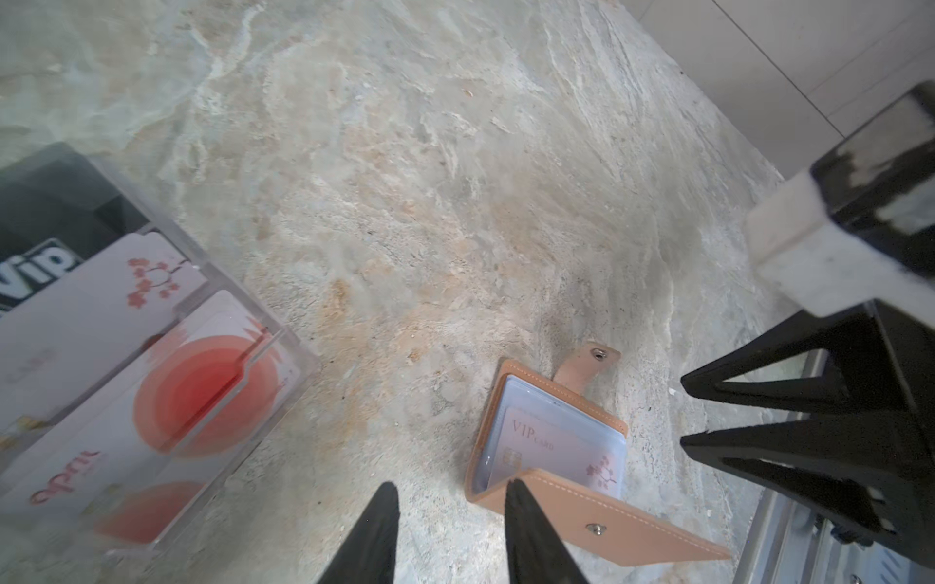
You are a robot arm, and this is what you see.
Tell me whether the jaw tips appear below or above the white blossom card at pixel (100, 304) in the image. In the image, the jaw tips are below the white blossom card at pixel (100, 304).
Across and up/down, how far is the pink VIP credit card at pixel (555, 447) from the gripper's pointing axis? To center the pink VIP credit card at pixel (555, 447) on the tool axis, the gripper moves 6.5 centimeters to the right and 7.8 centimeters down.
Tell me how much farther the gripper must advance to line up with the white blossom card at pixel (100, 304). About 4.6 centimeters.
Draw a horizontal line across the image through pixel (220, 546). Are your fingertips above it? Yes.
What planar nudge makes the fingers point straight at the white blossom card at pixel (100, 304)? 13.1 centimeters to the left and 3.4 centimeters up to line up with the white blossom card at pixel (100, 304).
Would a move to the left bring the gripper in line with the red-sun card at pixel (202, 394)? yes
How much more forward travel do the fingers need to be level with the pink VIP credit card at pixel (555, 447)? About 8.3 centimeters along the axis.
